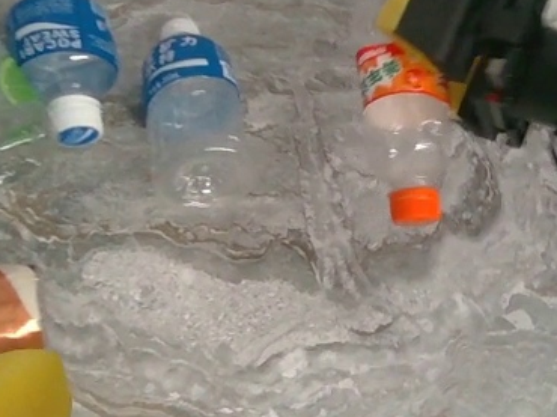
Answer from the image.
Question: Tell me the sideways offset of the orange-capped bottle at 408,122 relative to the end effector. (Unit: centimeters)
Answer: Right 3.2 centimeters.

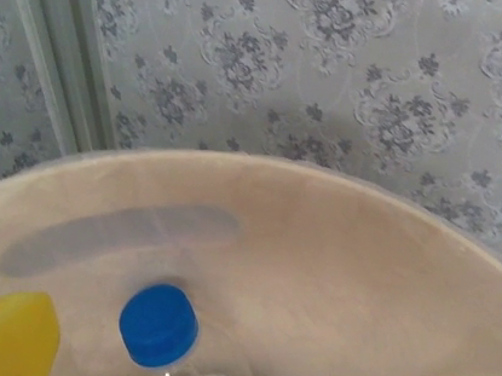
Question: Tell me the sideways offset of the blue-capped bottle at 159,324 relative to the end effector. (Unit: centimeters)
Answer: Left 5.1 centimeters.

